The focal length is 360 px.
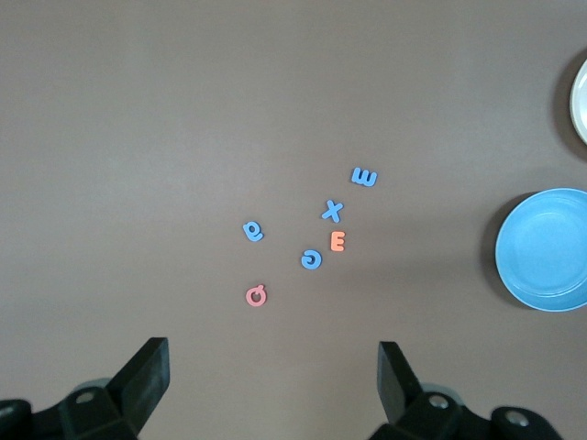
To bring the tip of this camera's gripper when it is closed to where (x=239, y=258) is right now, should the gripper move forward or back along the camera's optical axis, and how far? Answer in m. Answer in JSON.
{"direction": "forward", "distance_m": 0.431}

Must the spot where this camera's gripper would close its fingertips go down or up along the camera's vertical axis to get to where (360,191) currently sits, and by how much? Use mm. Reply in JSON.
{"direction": "up", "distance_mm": 116}

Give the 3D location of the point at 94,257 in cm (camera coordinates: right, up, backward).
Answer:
(-34.4, -5.6, -60.1)

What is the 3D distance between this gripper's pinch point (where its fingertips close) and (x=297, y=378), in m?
0.490

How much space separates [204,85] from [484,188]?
19.12 inches

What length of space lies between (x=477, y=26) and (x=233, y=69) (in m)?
0.392

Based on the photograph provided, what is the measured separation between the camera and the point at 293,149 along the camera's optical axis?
1.899ft

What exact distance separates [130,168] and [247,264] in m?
0.251

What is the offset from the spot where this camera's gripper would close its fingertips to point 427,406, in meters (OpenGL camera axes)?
(0.049, 0.009, 0.061)

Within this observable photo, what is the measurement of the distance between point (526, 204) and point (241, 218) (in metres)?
0.458

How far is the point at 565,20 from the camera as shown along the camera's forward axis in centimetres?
55.2

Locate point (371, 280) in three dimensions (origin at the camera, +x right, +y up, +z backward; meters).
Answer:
(0.126, -0.095, -0.594)

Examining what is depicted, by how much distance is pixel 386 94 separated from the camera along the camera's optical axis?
568 mm

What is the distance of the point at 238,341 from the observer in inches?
23.91

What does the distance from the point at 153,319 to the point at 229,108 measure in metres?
0.378

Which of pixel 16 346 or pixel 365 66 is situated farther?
pixel 16 346

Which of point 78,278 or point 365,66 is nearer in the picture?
point 365,66

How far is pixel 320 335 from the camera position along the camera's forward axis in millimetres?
603

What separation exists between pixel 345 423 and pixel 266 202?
1.339 ft

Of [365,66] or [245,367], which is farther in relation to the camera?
[245,367]

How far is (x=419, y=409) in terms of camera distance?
0.103 meters

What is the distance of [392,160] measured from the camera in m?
0.576

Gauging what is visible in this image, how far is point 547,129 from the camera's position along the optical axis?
1.858 ft

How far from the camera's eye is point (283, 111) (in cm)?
57.4

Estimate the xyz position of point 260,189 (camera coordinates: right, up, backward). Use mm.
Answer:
(-60, 57, -585)
